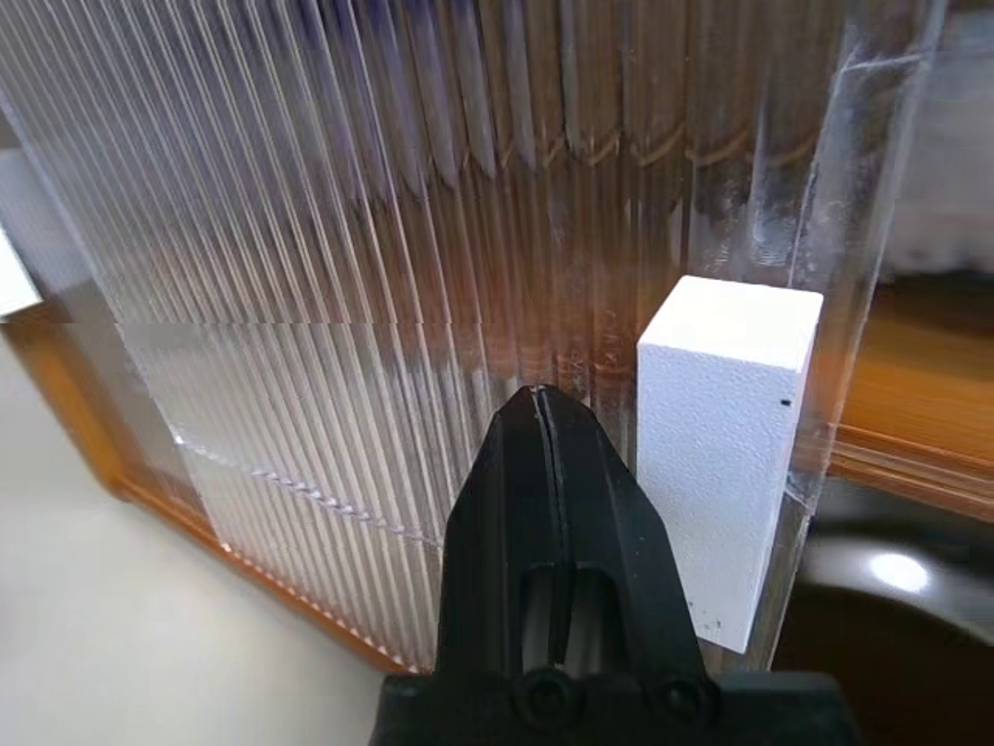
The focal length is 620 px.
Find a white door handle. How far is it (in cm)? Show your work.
Location: (729, 451)
Endpoints: (637, 444), (786, 474)
Span in the image = √((786 − 637)² + (474 − 444)²) = 152 px
True span ≈ 2.1 cm
Distance from the camera = focal length × true span ÷ span in the image = 620 × 2.1 ÷ 152 = 8.6 cm
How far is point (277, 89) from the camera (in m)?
0.147
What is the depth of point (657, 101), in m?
0.095
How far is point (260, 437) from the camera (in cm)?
24.5
